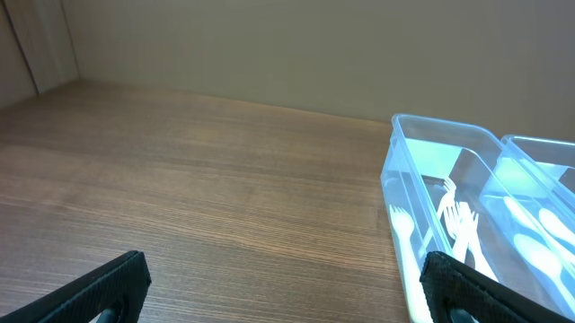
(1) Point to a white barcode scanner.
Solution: The camera can't see the white barcode scanner from here.
(2) Where in the image can you see a plain beige wall?
Solution: (x=269, y=45)
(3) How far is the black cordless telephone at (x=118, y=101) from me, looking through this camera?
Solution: I can't answer that: there isn't a black cordless telephone in the photo.
(4) Compute the norm of the vector from the surface at (x=148, y=104) to the surface at (x=41, y=57).
Solution: about 22.1 cm
